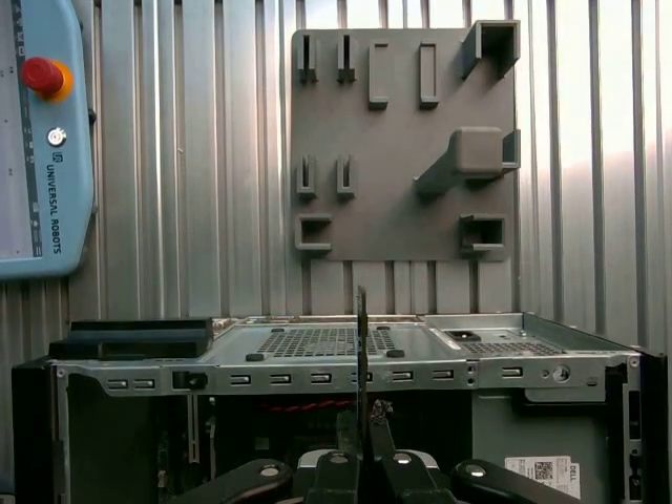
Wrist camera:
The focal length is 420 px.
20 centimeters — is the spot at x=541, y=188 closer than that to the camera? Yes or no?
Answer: no
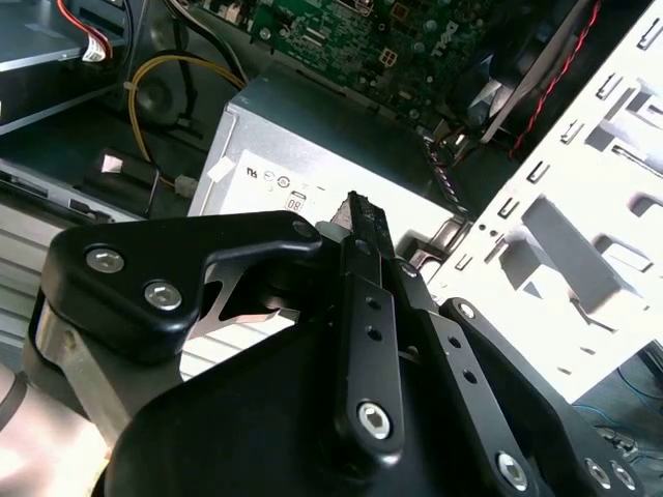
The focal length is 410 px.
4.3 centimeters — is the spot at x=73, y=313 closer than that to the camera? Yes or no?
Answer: no
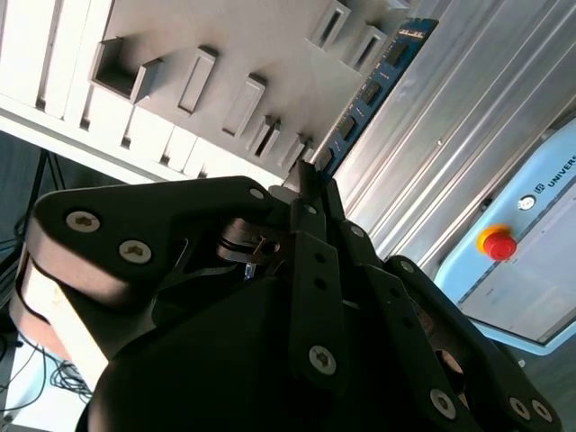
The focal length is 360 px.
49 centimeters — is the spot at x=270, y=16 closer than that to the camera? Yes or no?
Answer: yes
